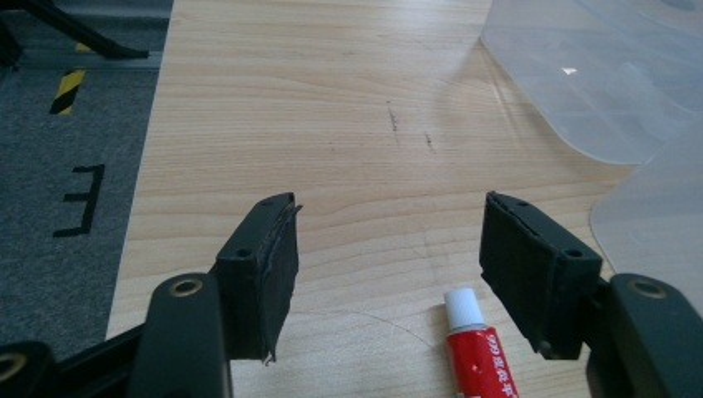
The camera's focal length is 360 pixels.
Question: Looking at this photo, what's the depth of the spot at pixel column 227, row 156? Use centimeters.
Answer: 20.6

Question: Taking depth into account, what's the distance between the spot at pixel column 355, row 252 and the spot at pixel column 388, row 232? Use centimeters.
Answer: 2.2

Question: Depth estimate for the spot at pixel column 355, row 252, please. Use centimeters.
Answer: 18.3

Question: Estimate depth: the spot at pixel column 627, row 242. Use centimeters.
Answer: 19.1

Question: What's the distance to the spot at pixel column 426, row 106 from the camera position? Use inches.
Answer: 10.0

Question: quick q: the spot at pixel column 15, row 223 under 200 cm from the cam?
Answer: yes

